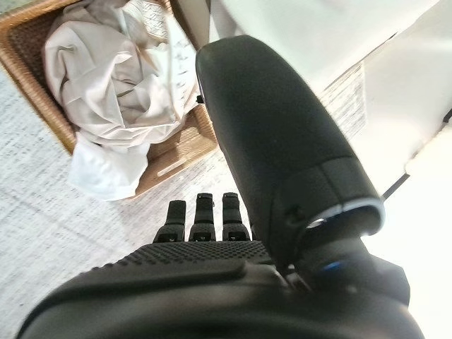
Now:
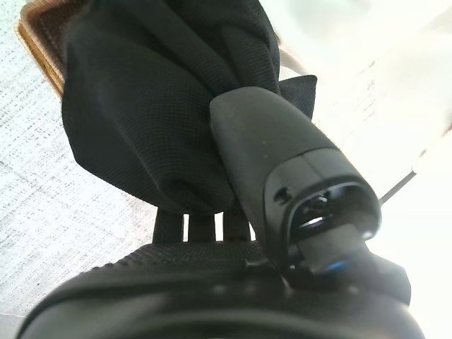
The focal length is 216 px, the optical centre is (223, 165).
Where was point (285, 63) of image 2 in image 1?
hidden
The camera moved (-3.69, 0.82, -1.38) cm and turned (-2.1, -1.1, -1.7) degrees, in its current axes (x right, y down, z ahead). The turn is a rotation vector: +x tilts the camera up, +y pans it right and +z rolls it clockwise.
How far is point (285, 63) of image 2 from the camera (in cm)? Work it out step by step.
In image 1: hidden, so can't triangulate
Depth by eye ≈ 53.2 cm
